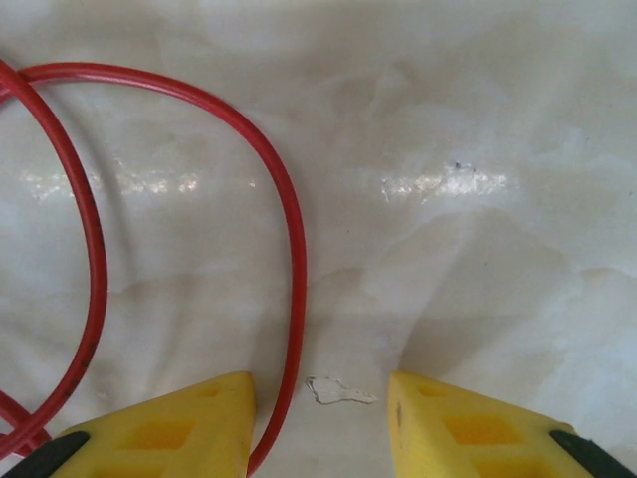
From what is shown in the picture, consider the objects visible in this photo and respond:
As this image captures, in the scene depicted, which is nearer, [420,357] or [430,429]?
[430,429]

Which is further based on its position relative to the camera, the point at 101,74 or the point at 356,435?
the point at 356,435

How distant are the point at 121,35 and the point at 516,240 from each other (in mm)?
93

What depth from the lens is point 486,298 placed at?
0.090m

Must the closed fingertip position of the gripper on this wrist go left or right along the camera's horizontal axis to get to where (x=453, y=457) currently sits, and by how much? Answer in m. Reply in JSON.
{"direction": "right", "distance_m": 0.019}

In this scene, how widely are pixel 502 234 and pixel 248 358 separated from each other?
2.53 inches

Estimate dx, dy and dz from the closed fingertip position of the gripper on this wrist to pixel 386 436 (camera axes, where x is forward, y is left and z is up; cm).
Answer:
(0.3, -1.6, -1.3)

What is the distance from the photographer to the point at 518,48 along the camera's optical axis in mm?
79

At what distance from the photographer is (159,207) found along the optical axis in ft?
0.271

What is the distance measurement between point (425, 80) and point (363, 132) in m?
0.016

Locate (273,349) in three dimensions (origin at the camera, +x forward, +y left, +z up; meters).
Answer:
(0.090, 0.010, -0.024)

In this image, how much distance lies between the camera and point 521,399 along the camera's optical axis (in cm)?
9.6

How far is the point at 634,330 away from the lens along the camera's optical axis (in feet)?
0.307

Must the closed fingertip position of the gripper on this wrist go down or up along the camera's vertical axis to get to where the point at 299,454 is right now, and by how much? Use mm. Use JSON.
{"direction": "down", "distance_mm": 17}

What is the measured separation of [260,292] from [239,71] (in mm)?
46

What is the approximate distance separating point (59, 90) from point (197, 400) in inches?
2.64

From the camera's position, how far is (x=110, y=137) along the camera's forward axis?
0.260ft

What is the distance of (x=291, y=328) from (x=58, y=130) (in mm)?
62

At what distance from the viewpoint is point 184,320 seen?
8.8 cm

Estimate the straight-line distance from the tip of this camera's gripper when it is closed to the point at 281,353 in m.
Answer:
0.014

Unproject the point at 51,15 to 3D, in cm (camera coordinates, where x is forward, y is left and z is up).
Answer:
(7.4, 5.1, 4.4)

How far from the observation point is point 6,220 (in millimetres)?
82

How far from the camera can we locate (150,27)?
0.075 metres

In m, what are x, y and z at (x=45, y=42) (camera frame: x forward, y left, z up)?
(0.075, 0.053, 0.039)
